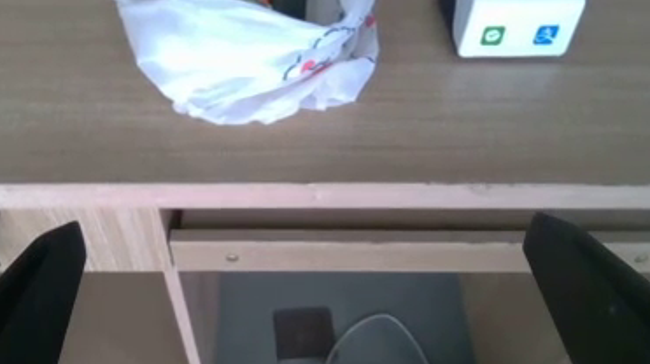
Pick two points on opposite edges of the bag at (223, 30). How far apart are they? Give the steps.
True size ≈ 19.7 cm
Edges: (127, 30), (375, 30)
Size in pixels = 375 - 127 = 248 px
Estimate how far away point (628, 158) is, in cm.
43.8
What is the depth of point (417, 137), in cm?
44.8
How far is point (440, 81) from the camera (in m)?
0.48
